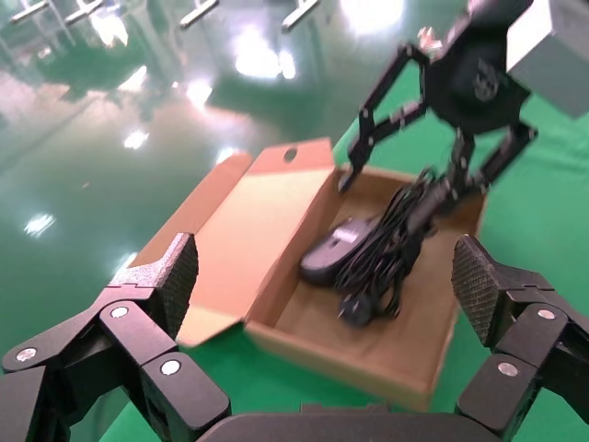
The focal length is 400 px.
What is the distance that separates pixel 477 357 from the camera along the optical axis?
0.37 metres

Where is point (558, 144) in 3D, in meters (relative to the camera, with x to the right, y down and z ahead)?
(0.343, -0.100, 0.512)

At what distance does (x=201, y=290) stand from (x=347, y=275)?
0.18m

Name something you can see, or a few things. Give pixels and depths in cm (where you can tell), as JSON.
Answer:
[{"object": "bundled power cord", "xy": [388, 253]}, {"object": "black mouse", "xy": [336, 250], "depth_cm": 42.7}]

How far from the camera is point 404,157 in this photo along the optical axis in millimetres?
555

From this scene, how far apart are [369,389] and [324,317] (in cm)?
9.0

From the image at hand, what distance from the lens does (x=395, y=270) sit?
0.38m

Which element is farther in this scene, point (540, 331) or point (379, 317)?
point (379, 317)

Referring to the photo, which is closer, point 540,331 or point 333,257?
point 540,331

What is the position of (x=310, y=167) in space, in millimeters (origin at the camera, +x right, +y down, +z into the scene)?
(23, -75, 561)

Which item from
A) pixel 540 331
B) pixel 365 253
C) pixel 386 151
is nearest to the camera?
pixel 540 331

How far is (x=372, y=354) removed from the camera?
15.27 inches

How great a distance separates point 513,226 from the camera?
44.9 cm

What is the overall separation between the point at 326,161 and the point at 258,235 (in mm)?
144

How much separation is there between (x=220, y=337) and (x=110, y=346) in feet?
1.16

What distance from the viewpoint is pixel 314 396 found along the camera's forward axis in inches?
14.91

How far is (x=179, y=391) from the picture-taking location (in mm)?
80

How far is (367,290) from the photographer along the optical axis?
1.270 feet
